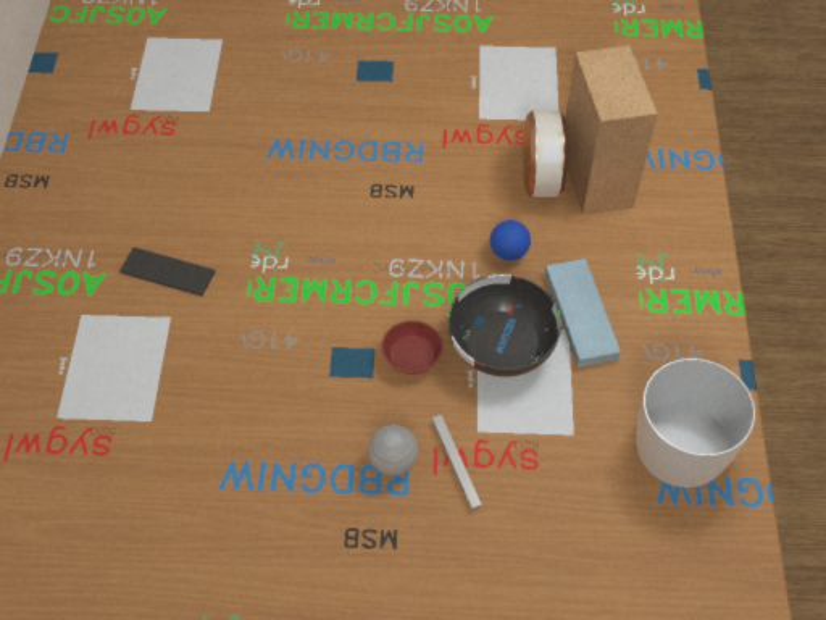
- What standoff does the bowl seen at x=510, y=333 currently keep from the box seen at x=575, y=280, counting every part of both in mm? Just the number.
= 16
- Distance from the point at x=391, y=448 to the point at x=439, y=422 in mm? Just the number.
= 68
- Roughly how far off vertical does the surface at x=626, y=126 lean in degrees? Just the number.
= 1
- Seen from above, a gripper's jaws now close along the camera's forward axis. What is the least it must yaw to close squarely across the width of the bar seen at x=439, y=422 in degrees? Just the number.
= 69
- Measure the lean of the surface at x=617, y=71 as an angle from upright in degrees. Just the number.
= 90
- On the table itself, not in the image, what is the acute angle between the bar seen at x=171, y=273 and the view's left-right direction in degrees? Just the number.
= 18
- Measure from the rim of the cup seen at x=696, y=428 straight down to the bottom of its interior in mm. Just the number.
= 66
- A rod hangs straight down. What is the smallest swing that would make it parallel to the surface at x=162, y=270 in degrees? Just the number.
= 90
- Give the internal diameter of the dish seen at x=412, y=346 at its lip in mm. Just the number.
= 52
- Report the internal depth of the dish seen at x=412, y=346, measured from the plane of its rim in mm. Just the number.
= 13
